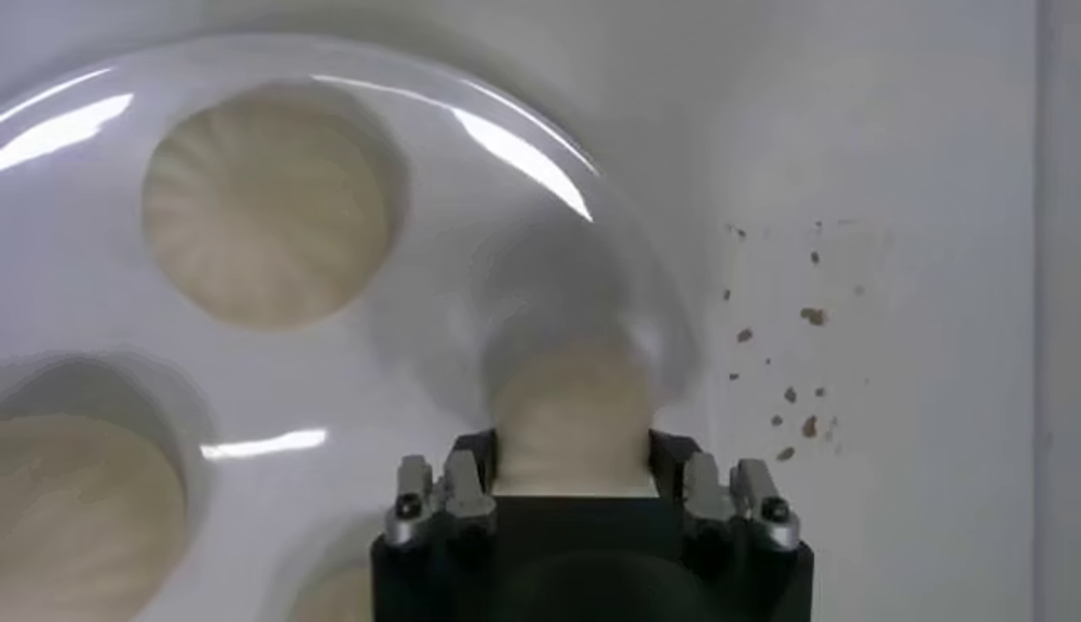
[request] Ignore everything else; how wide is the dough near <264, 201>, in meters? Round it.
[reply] 0.08 meters
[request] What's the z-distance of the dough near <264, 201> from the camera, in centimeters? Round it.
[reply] 20 centimeters
